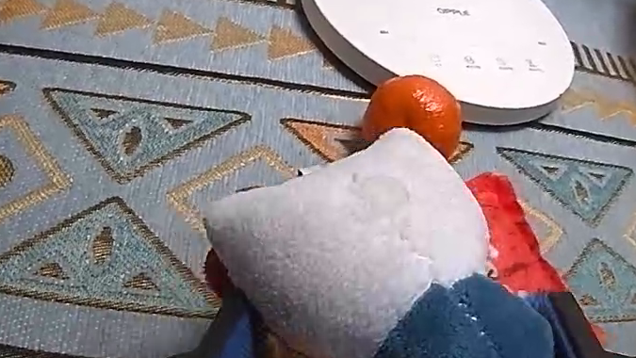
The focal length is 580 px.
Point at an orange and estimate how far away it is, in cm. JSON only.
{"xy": [415, 104], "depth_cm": 21.9}
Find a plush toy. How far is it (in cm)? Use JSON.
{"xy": [363, 261], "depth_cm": 10.3}
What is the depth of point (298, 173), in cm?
22.0
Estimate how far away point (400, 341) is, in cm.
9.8
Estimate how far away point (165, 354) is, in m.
0.156
